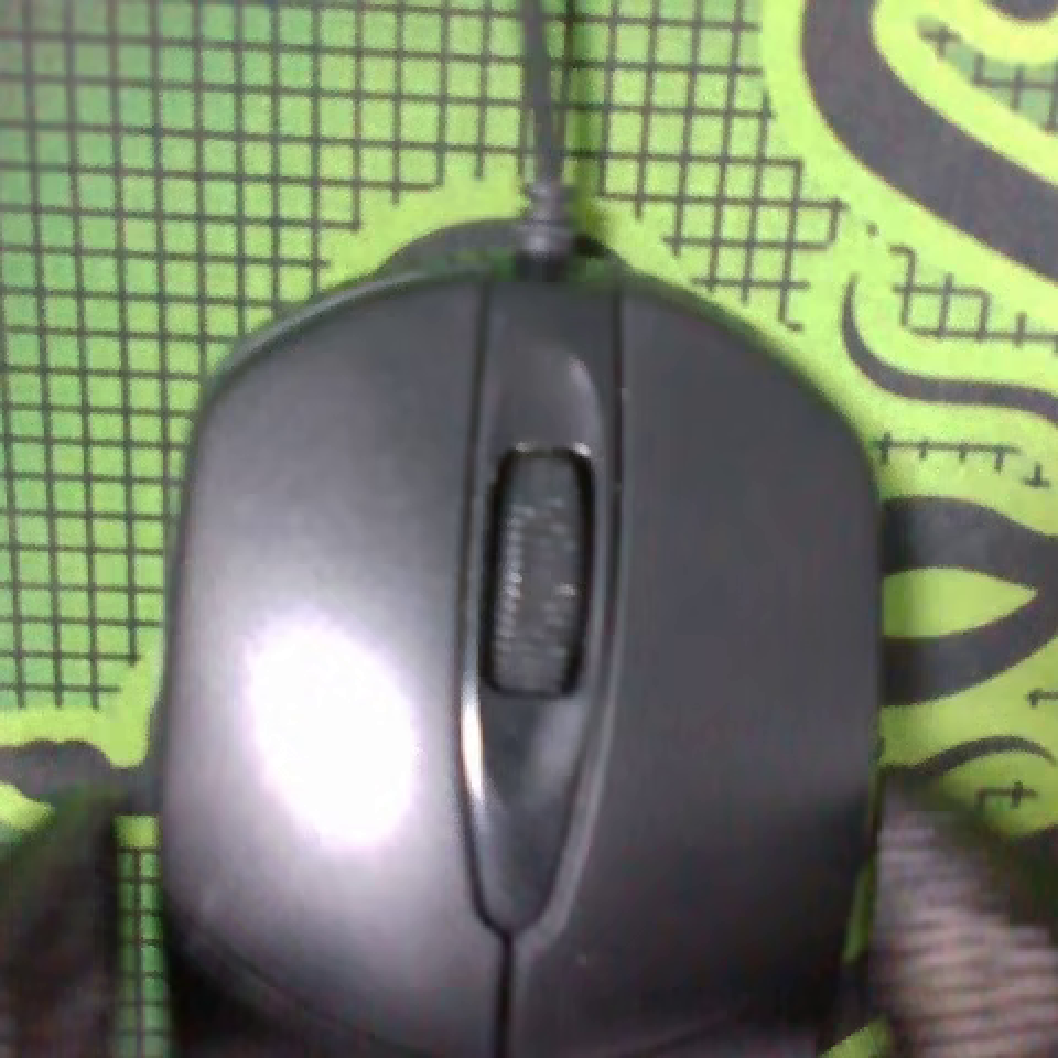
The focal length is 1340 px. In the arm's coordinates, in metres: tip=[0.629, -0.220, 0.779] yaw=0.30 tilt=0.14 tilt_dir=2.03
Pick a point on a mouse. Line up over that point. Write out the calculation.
Mouse: at (512, 706)
Where the gripper would land: (477, 867)
Offset right in the image ≈ 0.001 m
Offset up in the image ≈ 0.022 m
Image right, in the arm's axes = (cos(yaw), sin(yaw)) = (cos(0.30), sin(0.30)) = (0.955, 0.296)
Image up, in the arm's axes = (-sin(yaw), cos(yaw)) = (-0.296, 0.955)
Move = offset right * image right + offset up * image up = 0.001 * (0.955, 0.296) + 0.022 * (-0.296, 0.955) = (-0.006, 0.021) m
Target = tip + move = (0.629, -0.220) + (-0.006, 0.021) = (0.623, -0.199) m
Length of the move = sqrt((-0.006)^2 + 0.021^2) = 0.022 m
Lined up to begin with (within 0.02 m)? 0.022 >= 0.02, so no
